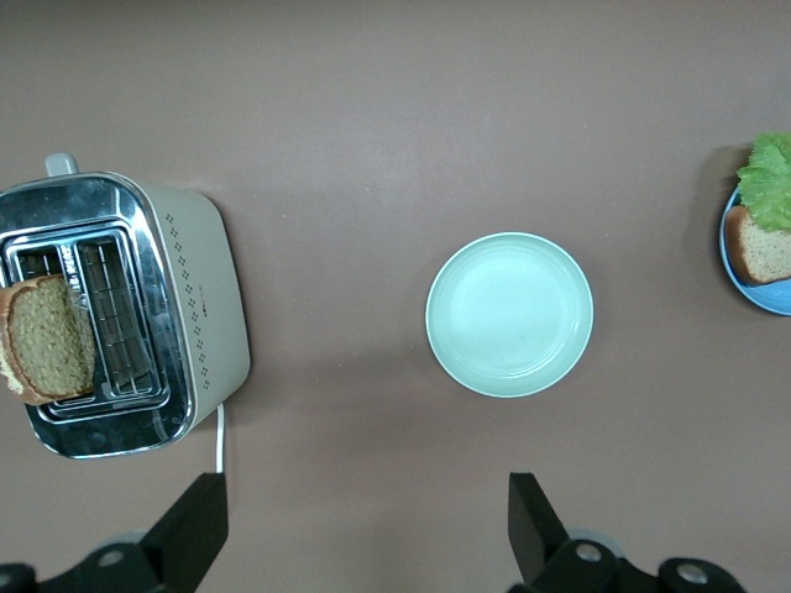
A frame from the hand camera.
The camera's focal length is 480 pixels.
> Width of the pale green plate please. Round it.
0.20 metres.
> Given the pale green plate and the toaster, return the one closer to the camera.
The toaster.
